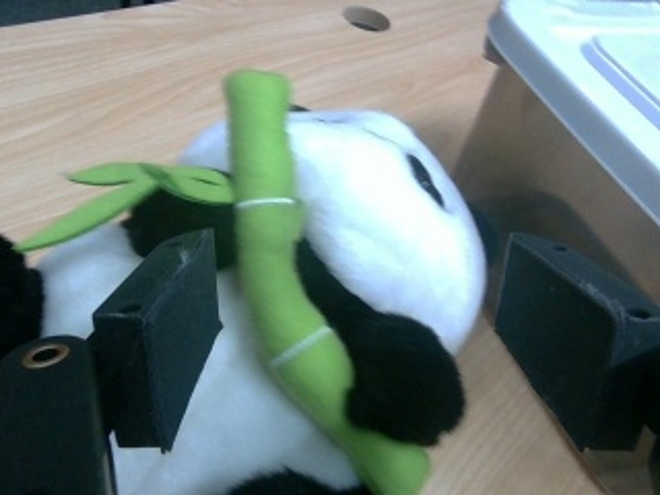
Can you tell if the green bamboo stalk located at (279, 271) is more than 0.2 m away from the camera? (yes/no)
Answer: no
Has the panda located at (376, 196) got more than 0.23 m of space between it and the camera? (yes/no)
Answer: no
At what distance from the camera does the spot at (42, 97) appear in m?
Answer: roughly 0.291 m
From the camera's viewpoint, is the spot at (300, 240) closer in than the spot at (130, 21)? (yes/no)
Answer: yes
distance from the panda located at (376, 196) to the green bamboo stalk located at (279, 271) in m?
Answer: roughly 0.052 m
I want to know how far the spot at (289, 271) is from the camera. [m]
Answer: roughly 0.118 m
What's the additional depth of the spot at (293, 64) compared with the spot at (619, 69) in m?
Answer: roughly 0.182 m
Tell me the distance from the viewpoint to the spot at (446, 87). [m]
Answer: roughly 0.407 m
